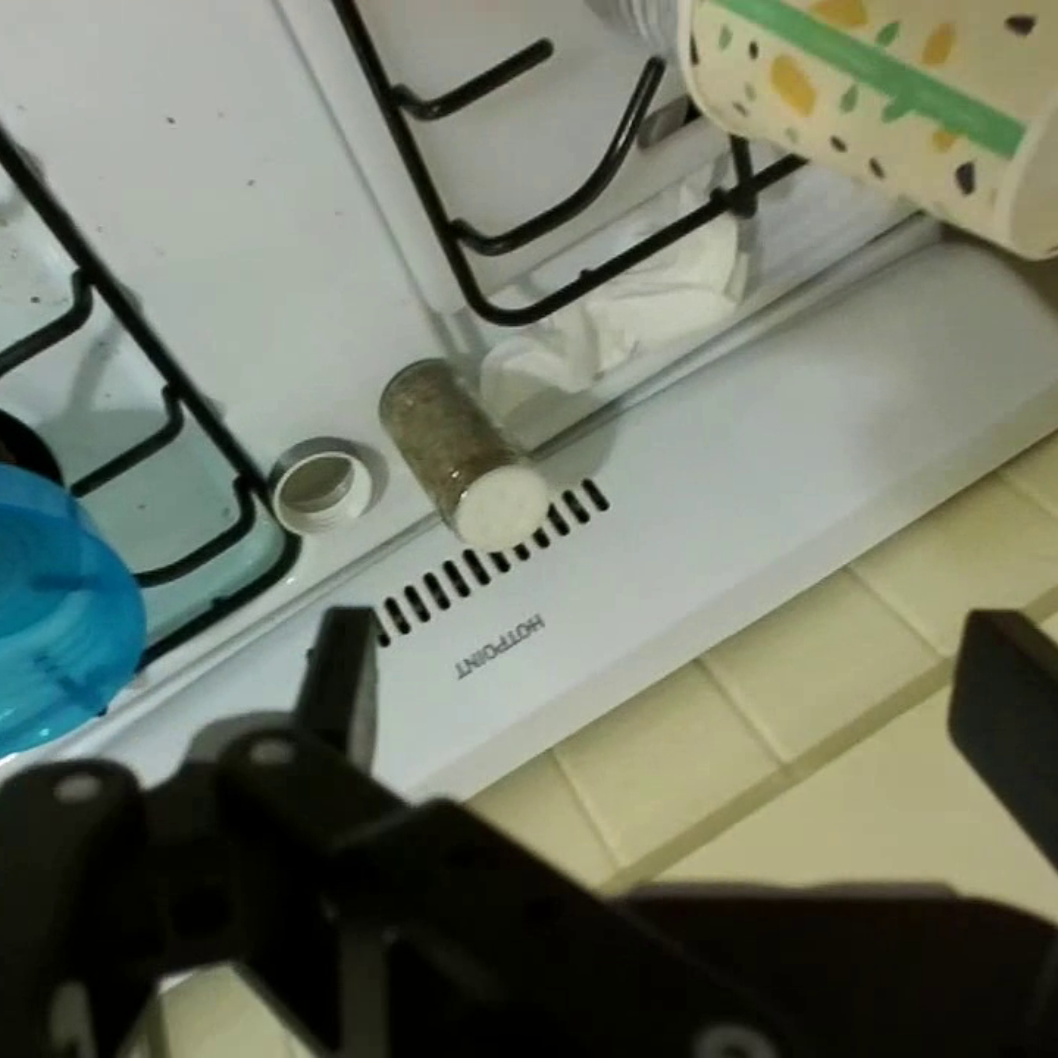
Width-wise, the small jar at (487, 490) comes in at 0.038 m.
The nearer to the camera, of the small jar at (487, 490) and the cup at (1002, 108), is the cup.
